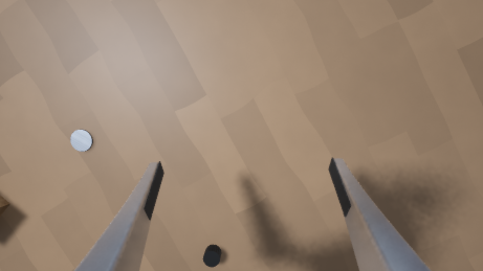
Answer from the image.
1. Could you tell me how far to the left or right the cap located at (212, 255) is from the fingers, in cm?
Left by 2.8 centimetres
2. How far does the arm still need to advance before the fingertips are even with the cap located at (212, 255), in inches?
0.2 inches
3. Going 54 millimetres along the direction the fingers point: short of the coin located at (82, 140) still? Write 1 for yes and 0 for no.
1
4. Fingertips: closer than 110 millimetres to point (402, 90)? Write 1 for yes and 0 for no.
0
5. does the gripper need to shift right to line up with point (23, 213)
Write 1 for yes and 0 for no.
0
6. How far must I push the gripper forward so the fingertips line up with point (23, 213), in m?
0.040 metres
